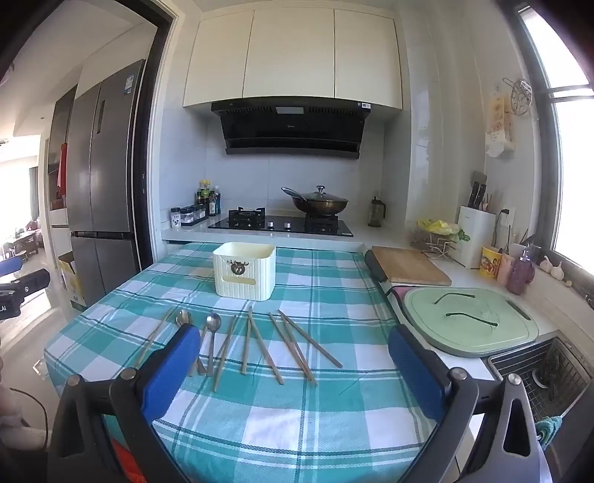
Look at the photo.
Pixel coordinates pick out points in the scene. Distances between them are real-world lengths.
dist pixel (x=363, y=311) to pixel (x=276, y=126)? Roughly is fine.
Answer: about 119 cm
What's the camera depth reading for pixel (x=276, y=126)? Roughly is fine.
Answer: about 123 cm
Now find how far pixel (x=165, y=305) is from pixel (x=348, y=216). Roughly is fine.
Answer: about 131 cm
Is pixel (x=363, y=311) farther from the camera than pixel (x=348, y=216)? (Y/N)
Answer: N
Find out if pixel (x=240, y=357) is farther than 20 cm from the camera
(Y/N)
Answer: Y
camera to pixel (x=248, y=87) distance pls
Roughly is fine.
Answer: about 98 cm
